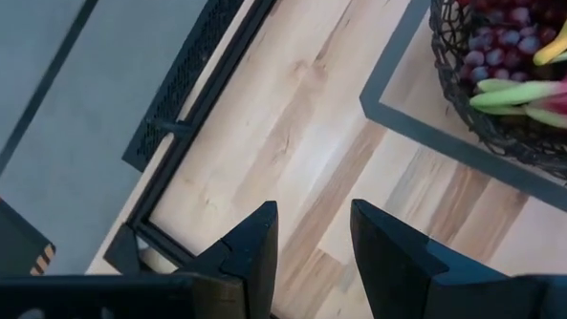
Given the spot at pixel x=403, y=193 and the spot at pixel x=3, y=131, return the one closer to the camera.
the spot at pixel x=403, y=193
How far is the basket at pixel x=512, y=91 located from the spot at pixel x=459, y=212? [centimeters]
14.7 cm
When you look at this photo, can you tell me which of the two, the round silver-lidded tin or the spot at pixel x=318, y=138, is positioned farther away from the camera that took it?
not in the image
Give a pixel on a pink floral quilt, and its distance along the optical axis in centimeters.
not in frame
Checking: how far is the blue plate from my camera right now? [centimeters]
can't see any blue plate
